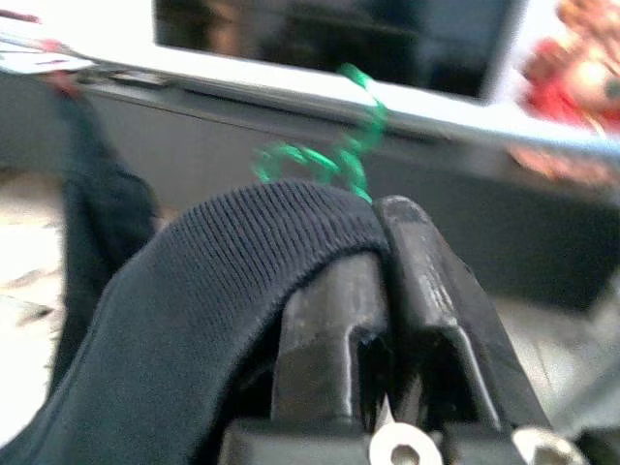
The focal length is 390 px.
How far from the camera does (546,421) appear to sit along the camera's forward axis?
0.213 ft

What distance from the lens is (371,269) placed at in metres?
0.07

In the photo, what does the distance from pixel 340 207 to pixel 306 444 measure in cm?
3.9

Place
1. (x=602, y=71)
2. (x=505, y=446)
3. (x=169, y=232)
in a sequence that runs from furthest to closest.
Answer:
1. (x=602, y=71)
2. (x=169, y=232)
3. (x=505, y=446)

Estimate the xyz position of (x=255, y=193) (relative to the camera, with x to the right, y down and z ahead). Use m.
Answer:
(-0.010, -0.007, 0.076)

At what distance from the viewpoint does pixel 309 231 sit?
0.218 ft

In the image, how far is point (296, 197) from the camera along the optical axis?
0.07 m

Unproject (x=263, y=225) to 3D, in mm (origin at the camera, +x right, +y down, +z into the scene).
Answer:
(-8, -1, 70)

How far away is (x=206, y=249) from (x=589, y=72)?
1128mm

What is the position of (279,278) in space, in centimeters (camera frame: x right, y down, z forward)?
(-0.5, 0.8, 6.4)

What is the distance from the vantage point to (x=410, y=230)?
0.07 m

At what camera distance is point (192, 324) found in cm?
7.1

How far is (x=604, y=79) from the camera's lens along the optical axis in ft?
2.95

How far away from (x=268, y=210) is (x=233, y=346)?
0.080 ft

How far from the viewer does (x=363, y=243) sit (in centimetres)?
6.7

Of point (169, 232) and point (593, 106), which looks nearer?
point (169, 232)

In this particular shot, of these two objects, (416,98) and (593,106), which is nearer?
(416,98)

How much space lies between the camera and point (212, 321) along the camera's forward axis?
68 millimetres

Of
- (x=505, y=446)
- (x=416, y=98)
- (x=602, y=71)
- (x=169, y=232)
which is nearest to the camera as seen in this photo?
(x=505, y=446)

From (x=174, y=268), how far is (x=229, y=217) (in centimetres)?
1.5

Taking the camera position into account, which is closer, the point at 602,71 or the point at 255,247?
the point at 255,247

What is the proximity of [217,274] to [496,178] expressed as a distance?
94.5 cm

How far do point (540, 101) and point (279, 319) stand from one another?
111.1 centimetres
